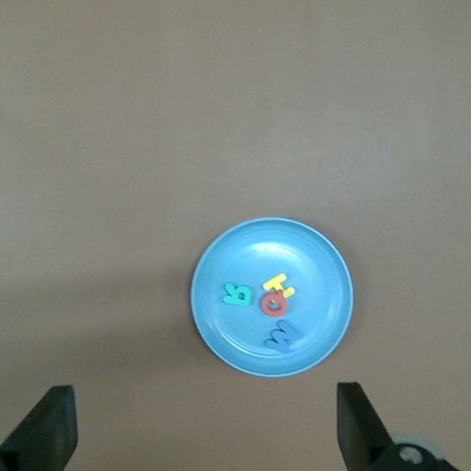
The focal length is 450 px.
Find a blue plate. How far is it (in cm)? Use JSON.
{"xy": [271, 286], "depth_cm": 56.1}
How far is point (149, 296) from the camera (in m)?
0.576
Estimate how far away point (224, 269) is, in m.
0.564
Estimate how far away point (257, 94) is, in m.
0.563
